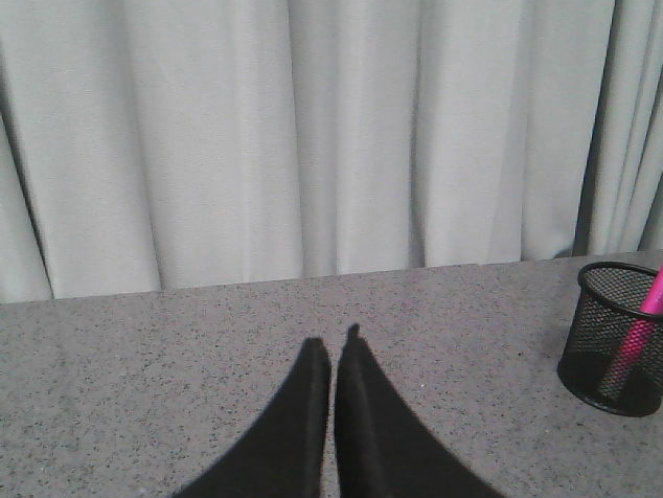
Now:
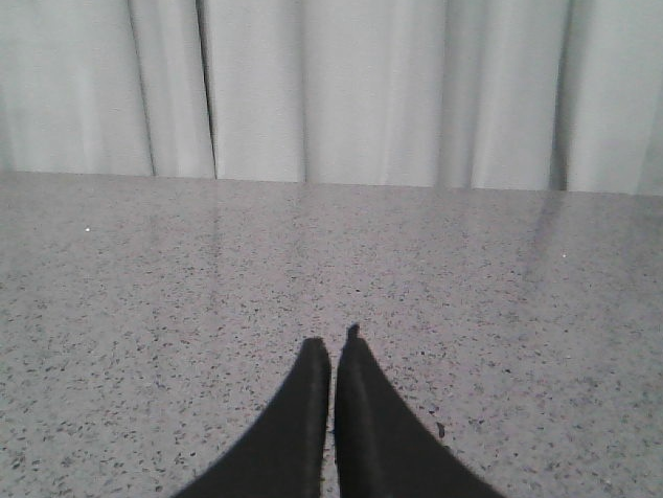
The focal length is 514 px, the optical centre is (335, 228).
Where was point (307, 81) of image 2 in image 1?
[152, 183]
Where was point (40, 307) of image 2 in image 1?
out of view
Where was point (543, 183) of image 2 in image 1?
[403, 263]
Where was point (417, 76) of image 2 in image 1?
[271, 182]
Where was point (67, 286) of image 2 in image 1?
out of view
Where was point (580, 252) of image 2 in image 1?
[439, 376]
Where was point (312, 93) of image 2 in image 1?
[158, 195]
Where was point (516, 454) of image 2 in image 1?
out of view
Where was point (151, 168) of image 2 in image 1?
out of view
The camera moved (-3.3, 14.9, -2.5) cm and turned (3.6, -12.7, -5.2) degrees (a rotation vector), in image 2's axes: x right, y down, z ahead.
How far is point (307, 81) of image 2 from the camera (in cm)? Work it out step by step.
Same point in image 1: (152, 183)
Lens distortion: small
Without the rotation = (152, 183) rotated by (-3.6, 12.7, 5.2) degrees = (276, 206)
Shift in y = 206 − 81 = 125 px
Pixels from centre = 206 − 228 = -22 px
Depth = (focal length × move down − pixels from centre × move ahead) ÷ shift = (514 × 14.9 − (-22) × (-2.5)) ÷ 125 = (7658.6 − 55) ÷ 125 = 7603.6 ÷ 125 = 60.8 cm
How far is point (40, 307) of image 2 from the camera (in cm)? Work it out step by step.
Same point in image 1: out of view, so can't triangulate
Estimated depth ≈ 33.1 cm
